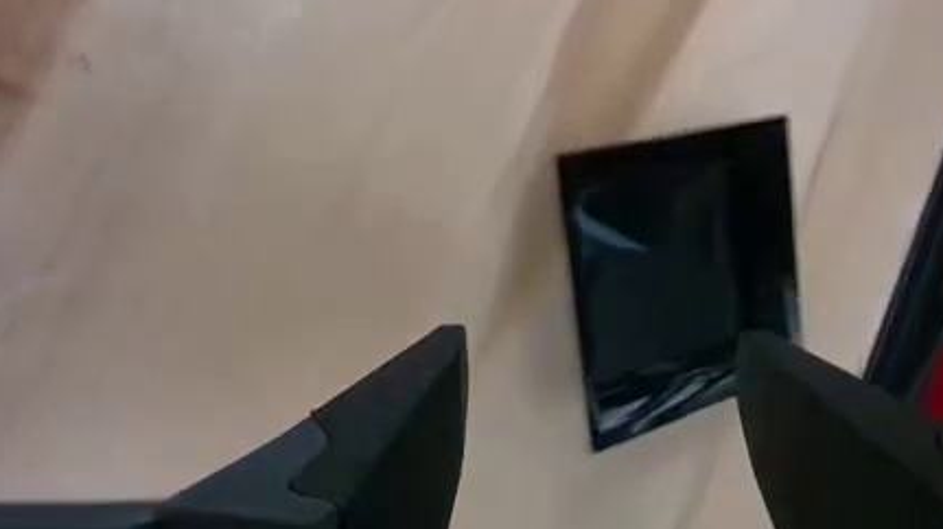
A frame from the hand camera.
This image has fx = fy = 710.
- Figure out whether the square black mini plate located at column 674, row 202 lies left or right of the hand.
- right
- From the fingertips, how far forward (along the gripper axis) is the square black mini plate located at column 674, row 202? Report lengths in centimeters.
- around 7.8 cm
